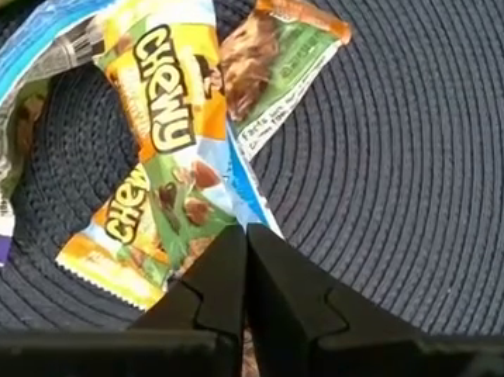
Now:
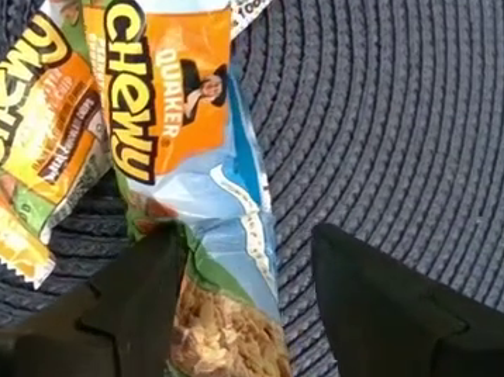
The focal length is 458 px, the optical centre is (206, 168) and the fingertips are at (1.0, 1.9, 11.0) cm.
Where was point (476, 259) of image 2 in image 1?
[448, 319]
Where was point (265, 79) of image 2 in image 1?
[281, 174]
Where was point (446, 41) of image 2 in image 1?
[423, 149]
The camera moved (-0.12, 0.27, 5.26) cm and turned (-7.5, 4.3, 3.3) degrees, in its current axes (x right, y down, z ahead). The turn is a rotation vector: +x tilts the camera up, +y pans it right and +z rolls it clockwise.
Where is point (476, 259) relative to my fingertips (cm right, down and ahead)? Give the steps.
Same point in image 1: (448, 319)
Lens distortion: small
Without the rotation = (448, 319) rotated by (7.5, -4.3, -3.3) degrees = (405, 239)
Parallax in x = 405 − 476 = -71 px
Pixels from centre = 405 − 206 = 199 px
Depth = (focal length × move right − pixels from centre × move ahead) / parallax = (458 × (-0.12) − 199 × 5.26) / (-71) = (-54.96 − 1046.74) / (-71) = -1101.7 / (-71) = 15.5 cm
Right of the camera ≈ 9.3 cm
Down from the camera ≈ 3.1 cm
Offset = (right, down, depth) − fingertips = (9.3, 3.1, 15.5) − (1.0, 1.9, 11.0) = (8.3, 1.2, 4.5) cm
Would closing now pinch that exact spot? no
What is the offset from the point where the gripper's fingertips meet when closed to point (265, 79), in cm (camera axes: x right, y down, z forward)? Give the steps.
Same point in image 1: (281, 174)
Lens distortion: small
Without the rotation = (281, 174) rotated by (7.5, -4.3, -3.3) degrees = (245, 111)
Parallax in y = 111 − 79 = 32 px
Pixels from centre = 111 − 168 = -57 px
Depth = (focal length × move down − pixels from centre × move ahead) / parallax = (458 × 0.27 − (-57) × 5.26) / 32 = (123.66 − (-299.82)) / 32 = 423.48 / 32 = 13.2 cm
Right of the camera = (x − centre x) × depth / focal length = (265 − 206) × 13.2 / 458 = 1.7 cm
Down from the camera = (y − centre y) × depth / focal length = (79 − 168) × 13.2 / 458 = -2.6 cm
Offset = (right, down, depth) − fingertips = (1.7, -2.6, 13.2) − (1.0, 1.9, 11.0) = (0.7, -4.5, 2.2) cm
Would closing now pinch that exact spot? no
